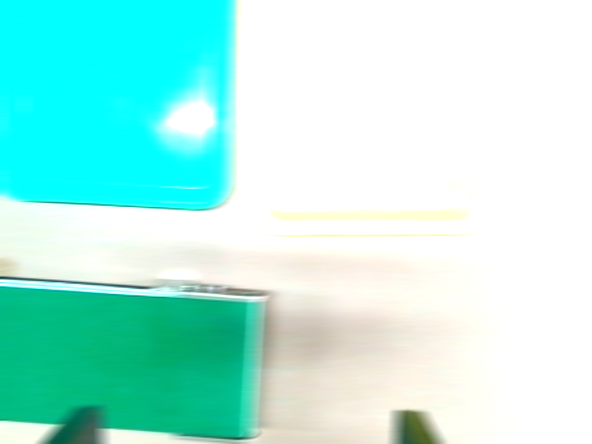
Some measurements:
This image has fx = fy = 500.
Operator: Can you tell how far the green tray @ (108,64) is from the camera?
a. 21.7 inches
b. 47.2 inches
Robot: a
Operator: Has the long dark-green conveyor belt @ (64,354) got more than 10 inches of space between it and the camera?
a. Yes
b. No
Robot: a
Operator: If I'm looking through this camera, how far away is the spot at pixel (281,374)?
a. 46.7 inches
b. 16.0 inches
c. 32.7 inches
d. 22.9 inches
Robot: d
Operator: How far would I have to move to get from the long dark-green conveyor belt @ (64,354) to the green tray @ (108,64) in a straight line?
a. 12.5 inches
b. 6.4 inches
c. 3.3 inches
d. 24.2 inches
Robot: a
